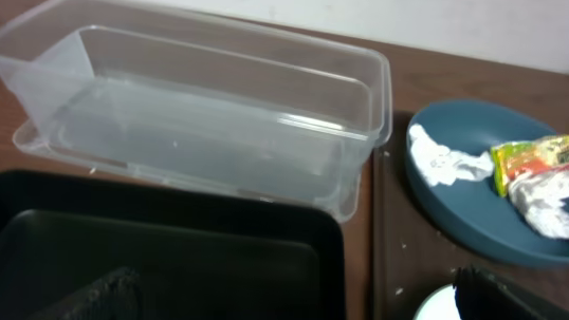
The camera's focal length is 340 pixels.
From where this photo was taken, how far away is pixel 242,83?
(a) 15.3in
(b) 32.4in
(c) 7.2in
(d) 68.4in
(a) 15.3in
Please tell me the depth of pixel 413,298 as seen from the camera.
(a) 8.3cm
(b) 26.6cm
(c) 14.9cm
(b) 26.6cm
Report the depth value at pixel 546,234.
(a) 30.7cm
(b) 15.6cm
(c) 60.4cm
(a) 30.7cm
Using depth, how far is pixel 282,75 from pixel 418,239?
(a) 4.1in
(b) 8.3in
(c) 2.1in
(b) 8.3in
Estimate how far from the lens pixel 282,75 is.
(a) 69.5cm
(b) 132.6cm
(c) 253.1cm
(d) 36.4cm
(d) 36.4cm
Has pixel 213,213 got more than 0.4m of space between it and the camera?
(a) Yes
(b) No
(b) No
